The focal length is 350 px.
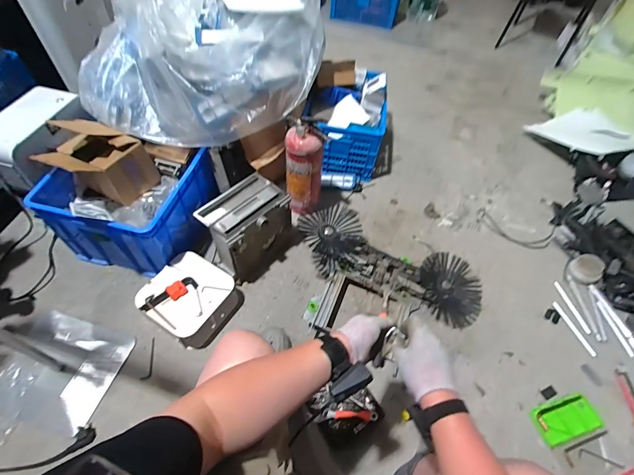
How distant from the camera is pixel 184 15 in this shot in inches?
46.92

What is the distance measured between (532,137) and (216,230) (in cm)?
164.1

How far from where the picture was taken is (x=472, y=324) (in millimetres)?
1192

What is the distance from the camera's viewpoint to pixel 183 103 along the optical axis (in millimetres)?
1111

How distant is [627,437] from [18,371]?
1.77m

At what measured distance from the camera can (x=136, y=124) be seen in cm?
117.6

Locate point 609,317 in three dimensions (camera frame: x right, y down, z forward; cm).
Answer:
(103.7, 28.5, 123.0)

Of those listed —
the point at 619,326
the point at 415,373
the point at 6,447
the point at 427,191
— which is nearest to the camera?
the point at 415,373

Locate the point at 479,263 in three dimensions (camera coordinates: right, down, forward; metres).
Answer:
(0.626, 0.099, 1.338)

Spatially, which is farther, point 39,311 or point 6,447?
point 39,311

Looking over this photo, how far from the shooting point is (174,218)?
3.767 ft

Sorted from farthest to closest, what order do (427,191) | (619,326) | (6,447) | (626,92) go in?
1. (626,92)
2. (427,191)
3. (619,326)
4. (6,447)

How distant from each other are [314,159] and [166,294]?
66.3 centimetres

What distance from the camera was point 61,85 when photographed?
5.502 ft

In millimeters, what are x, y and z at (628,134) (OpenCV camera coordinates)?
(1551, -515, 1726)

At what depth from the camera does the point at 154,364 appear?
1043mm

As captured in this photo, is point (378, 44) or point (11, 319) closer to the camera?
point (11, 319)

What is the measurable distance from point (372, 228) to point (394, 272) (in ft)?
0.91

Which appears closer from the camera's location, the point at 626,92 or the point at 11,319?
the point at 11,319

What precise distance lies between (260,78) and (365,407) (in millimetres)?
1050

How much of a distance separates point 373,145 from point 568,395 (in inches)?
42.94

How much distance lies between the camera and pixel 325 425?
94.6 centimetres

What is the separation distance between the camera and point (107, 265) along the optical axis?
3.999ft
